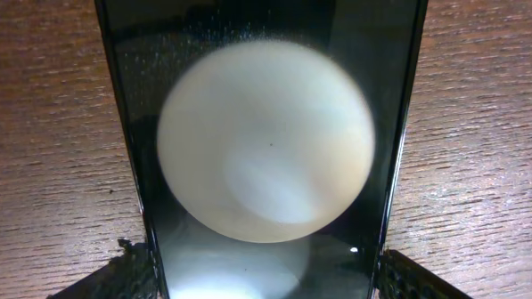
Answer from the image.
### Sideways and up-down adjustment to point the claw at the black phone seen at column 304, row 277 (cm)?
right by 1.1; down by 0.7

